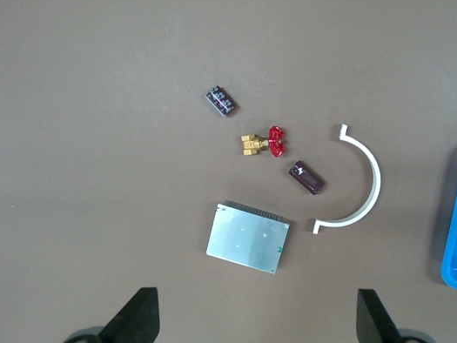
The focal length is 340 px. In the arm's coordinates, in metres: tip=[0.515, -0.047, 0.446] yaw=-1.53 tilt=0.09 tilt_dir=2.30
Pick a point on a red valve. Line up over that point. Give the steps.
Red valve: at (277, 140)
Where the gripper would land: (290, 178)
Gap right in the image ≈ -0.018 m
Gap up in the image ≈ 0.069 m
Image right, in the arm's axes = (cos(yaw), sin(yaw)) = (cos(-1.53), sin(-1.53)) = (0.041, -0.999)
Image up, in the arm's axes = (-sin(yaw), cos(yaw)) = (0.999, 0.041)
Move = gap right × image right + gap up × image up = -0.018 × (0.041, -0.999) + 0.069 × (0.999, 0.041) = (0.068, 0.021) m
Goal = tip + move = (0.515, -0.047) + (0.068, 0.021) = (0.583, -0.026) m
Length of the move = √(0.068² + 0.021²) = 0.071 m
Lined up before the move (within 0.02 m)? 0.071 ≥ 0.02, so no
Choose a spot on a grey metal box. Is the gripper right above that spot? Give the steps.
Grey metal box: at (247, 236)
Where the gripper would land: (290, 178)
Gap right in the image ≈ -0.074 m
Gap up in the image ≈ -0.098 m
Image right, in the arm's axes = (cos(yaw), sin(yaw)) = (cos(-1.53), sin(-1.53)) = (0.041, -0.999)
Image up, in the arm's axes = (-sin(yaw), cos(yaw)) = (0.999, 0.041)
Move = gap right × image right + gap up × image up = -0.074 × (0.041, -0.999) + (-0.098) × (0.999, 0.041) = (-0.101, 0.070) m
Goal = tip + move = (0.515, -0.047) + (-0.101, 0.070) = (0.414, 0.023) m
Length of the move = √((-0.101)² + 0.070²) = 0.123 m
Lined up (within 0.02 m)? 0.123 ≥ 0.02, so no
